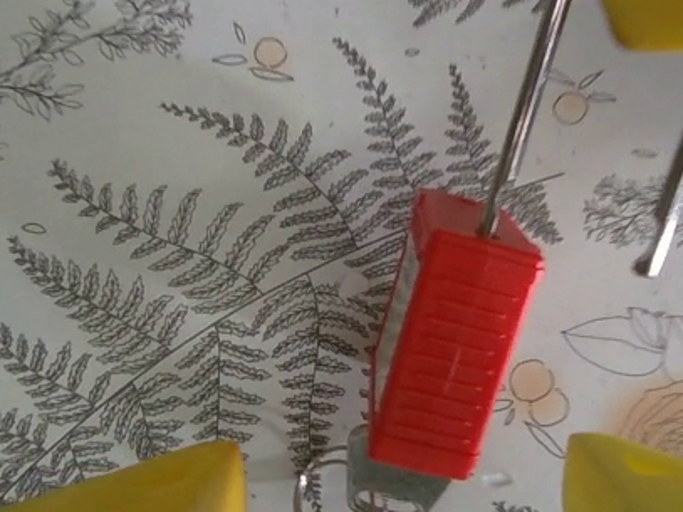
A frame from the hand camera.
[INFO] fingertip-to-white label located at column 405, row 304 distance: 3.0 cm
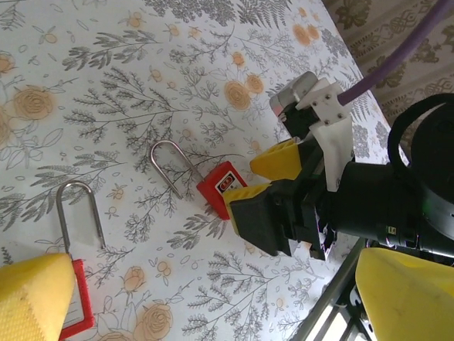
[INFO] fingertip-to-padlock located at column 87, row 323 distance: 15.1 cm
